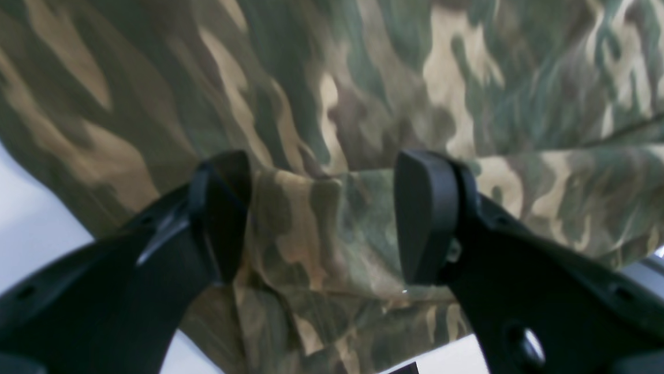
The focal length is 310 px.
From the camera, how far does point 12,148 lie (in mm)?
122

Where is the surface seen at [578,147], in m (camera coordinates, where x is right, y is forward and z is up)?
(0.140, 0.177, 0.022)

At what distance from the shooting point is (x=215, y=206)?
8.6cm

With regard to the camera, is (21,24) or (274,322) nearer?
(21,24)

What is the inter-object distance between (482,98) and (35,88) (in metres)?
0.193

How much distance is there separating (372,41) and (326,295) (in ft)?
0.405

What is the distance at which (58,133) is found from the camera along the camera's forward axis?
0.400ft

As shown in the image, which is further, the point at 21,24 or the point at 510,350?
the point at 21,24

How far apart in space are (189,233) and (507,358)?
0.082m

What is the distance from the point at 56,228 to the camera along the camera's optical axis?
0.443 ft

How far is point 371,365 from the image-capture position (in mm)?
189

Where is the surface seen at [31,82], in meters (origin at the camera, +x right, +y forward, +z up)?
(-0.112, 0.115, 0.039)

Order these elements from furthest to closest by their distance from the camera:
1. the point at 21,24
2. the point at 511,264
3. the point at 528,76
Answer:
the point at 528,76 > the point at 21,24 > the point at 511,264

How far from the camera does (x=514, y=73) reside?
0.160 meters

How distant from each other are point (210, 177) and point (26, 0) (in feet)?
0.322

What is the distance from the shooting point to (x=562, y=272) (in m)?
0.058

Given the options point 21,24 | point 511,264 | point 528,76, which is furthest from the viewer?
point 528,76

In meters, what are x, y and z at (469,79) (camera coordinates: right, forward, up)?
(0.067, 0.154, 0.053)

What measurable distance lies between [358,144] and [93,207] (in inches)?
4.74

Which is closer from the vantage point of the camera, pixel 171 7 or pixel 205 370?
pixel 171 7

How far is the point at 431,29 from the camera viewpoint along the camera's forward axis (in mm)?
141

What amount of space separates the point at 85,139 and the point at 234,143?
0.058m

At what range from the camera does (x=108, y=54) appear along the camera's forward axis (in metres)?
0.116
